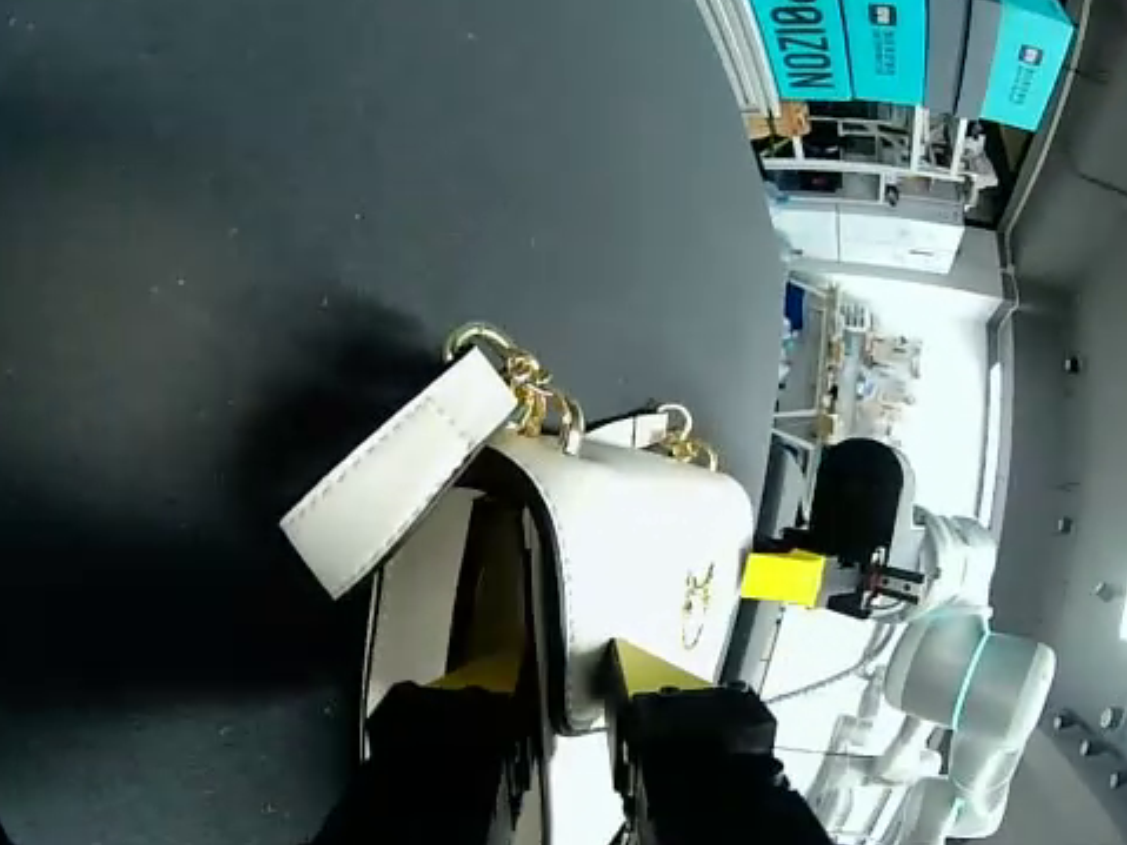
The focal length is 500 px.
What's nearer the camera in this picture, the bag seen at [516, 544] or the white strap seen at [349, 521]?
The white strap.
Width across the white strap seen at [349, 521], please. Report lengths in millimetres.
Approx. 16 millimetres.
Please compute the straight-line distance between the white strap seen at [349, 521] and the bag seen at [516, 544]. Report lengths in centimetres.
Approx. 3.8 centimetres.
